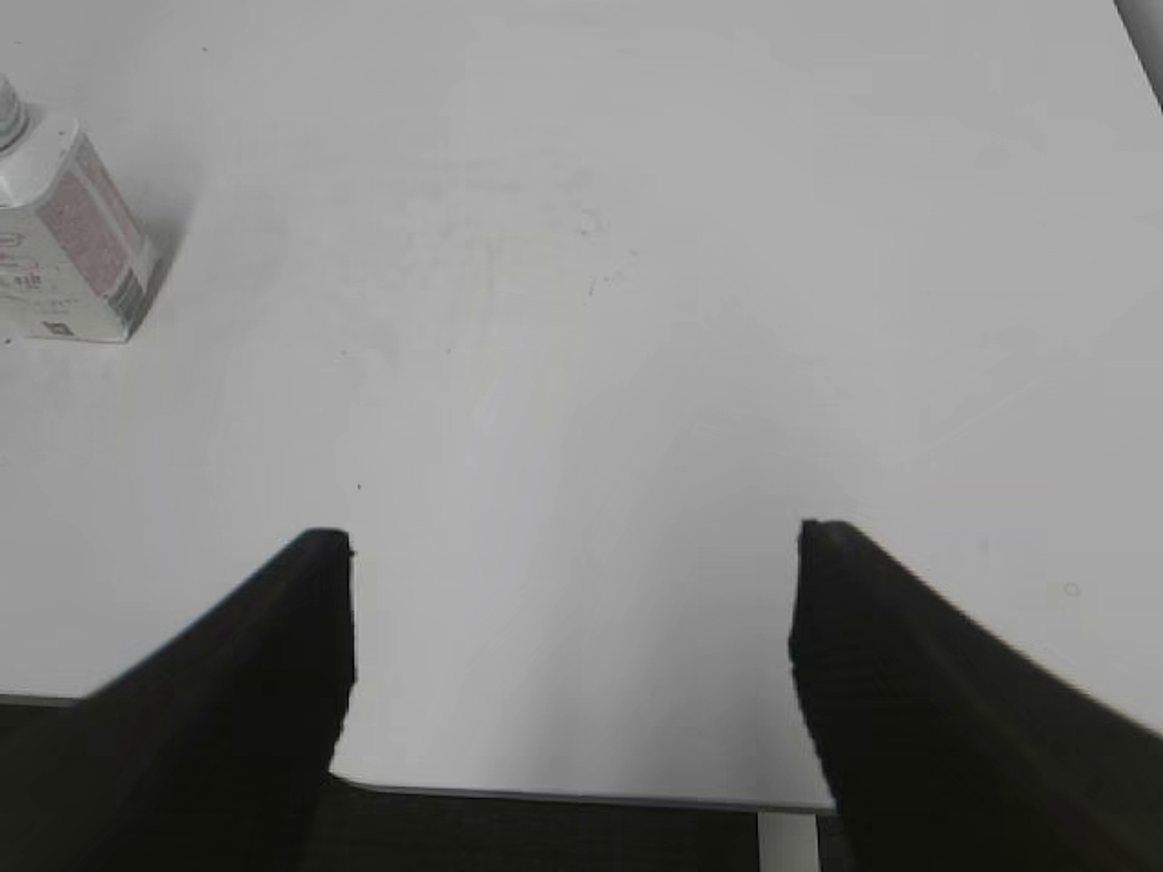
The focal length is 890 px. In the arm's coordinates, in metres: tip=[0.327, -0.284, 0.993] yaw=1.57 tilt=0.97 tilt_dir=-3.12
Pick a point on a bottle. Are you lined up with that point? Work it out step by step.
Bottle: pixel (64, 238)
Where the gripper would land if lowered vertically: (580, 812)
Error right in the image ≈ -0.206 m
Error up in the image ≈ 0.207 m
Image right, in the arm's axes = (cos(yaw), sin(yaw)) = (cos(1.57), sin(1.57)) = (0.001, 1.000)
Image up, in the arm's axes = (-sin(yaw), cos(yaw)) = (-1.000, 0.001)
Move = error right · image right + error up · image up = -0.206 · (0.001, 1.000) + 0.207 · (-1.000, 0.001) = (-0.207, -0.206) m
New position = tip + move = (0.327, -0.284) + (-0.207, -0.206) = (0.120, -0.490) m
Distance to move = √((-0.207)² + (-0.206)²) = 0.292 m
Lined up (within 0.02 m)? 0.292 ≥ 0.02, so no
